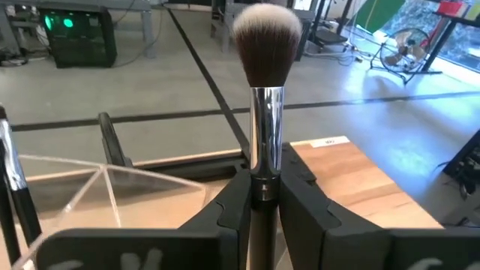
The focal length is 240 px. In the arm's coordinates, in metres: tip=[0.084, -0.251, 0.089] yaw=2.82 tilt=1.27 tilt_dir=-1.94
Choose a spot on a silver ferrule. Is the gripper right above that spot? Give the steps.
Silver ferrule: at (265, 96)
Spot straight below the gripper: (264, 177)
Offset right in the image ≈ -0.007 m
Offset up in the image ≈ 0.005 m
Image right, in the arm's axes = (cos(yaw), sin(yaw)) = (cos(2.82), sin(2.82)) = (-0.949, 0.316)
Image up, in the arm's axes = (-sin(yaw), cos(yaw)) = (-0.316, -0.949)
Move = offset right × image right + offset up × image up = -0.007 × (-0.949, 0.316) + 0.005 × (-0.316, -0.949) = (0.005, -0.007) m
Target = tip + move = (0.084, -0.251) + (0.005, -0.007) = (0.089, -0.258) m
Distance to move = √(0.005² + (-0.007)²) = 0.009 m
Lined up (within 0.02 m)? 0.009 < 0.02, so yes
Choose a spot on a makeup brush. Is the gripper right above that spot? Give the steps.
Makeup brush: at (267, 25)
Spot straight below the gripper: (264, 177)
Offset right in the image ≈ -0.012 m
Offset up in the image ≈ 0.013 m
Image right, in the arm's axes = (cos(yaw), sin(yaw)) = (cos(2.82), sin(2.82)) = (-0.949, 0.316)
Image up, in the arm's axes = (-sin(yaw), cos(yaw)) = (-0.316, -0.949)
Move = offset right × image right + offset up × image up = -0.012 × (-0.949, 0.316) + 0.013 × (-0.316, -0.949) = (0.007, -0.016) m
Target = tip + move = (0.084, -0.251) + (0.007, -0.016) = (0.091, -0.267) m
Distance to move = √(0.007² + (-0.016)²) = 0.017 m
Lined up (within 0.02 m)? 0.017 < 0.02, so yes
